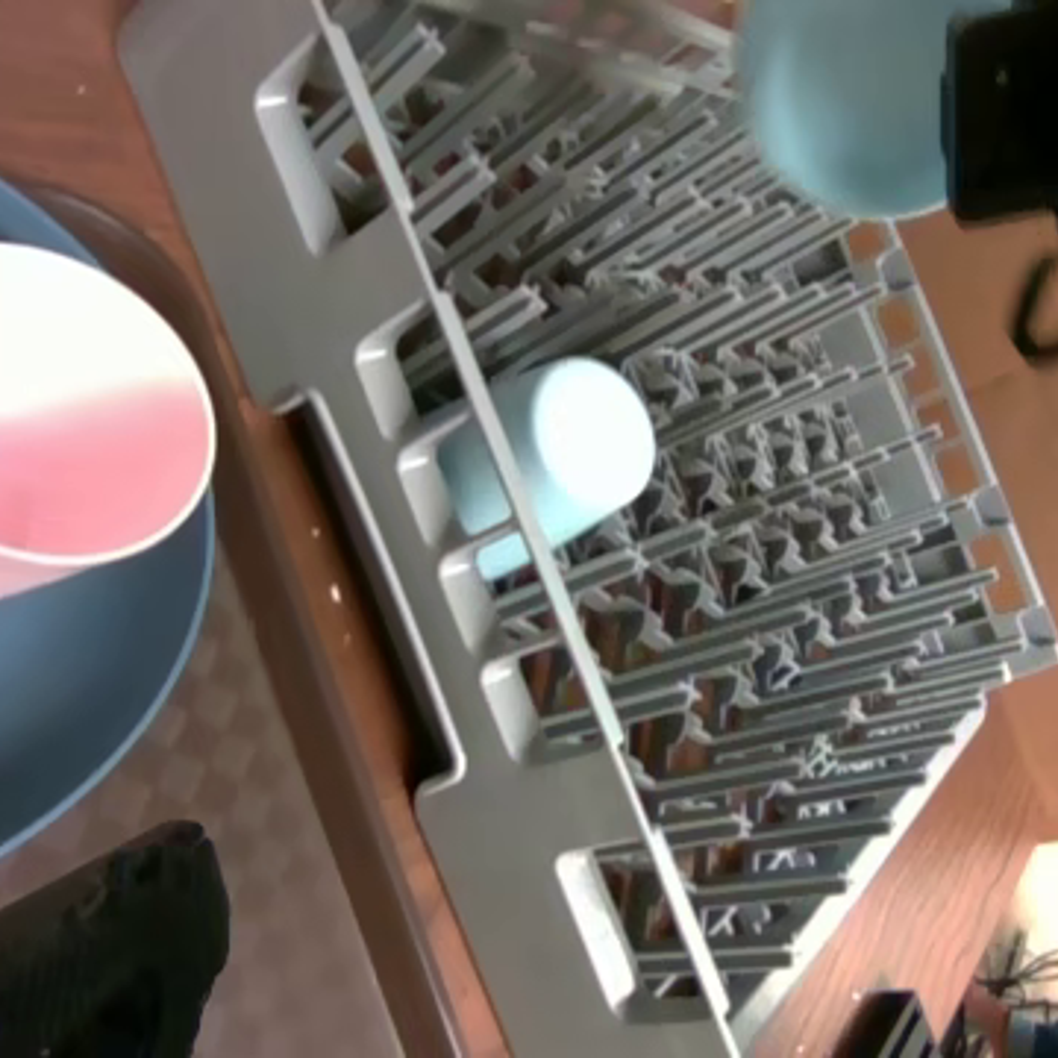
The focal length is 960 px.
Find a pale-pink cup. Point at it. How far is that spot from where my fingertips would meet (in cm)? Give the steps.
Where the fingertips would meet: pixel (658, 868), depth: about 9.5 cm
Pale-pink cup: pixel (19, 424), depth: about 24.2 cm
Ahead = object depth - fingertip depth = 24.2 - 9.5 = 14.7 cm
Right of the fingertips: about -16.5 cm
Down from the fingertips: about -6.1 cm
Distance = sqrt(ahead^2 + right^2 + down^2) = sqrt(14.7^2 + (-16.5)^2 + (-6.1)^2) = 22.9 cm
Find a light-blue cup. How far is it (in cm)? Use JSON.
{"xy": [580, 427], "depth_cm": 33.8}
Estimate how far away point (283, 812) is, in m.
0.315
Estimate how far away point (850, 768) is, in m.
0.560
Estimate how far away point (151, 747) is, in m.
0.290
